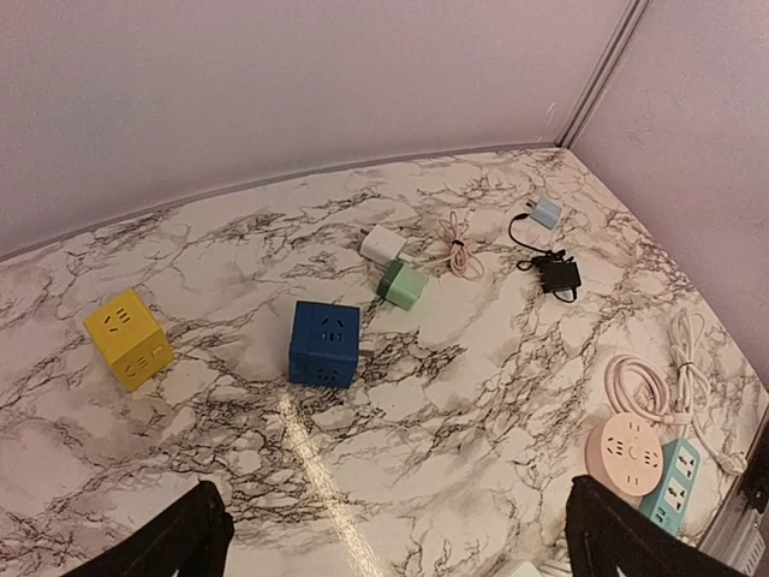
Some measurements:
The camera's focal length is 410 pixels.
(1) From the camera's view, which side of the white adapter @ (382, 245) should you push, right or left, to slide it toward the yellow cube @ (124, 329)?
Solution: right
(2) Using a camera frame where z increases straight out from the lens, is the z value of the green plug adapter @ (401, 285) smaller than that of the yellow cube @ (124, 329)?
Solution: no
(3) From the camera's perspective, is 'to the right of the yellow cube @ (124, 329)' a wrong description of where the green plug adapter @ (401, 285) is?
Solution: no
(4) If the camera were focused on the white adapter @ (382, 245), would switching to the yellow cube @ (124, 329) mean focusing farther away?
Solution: no
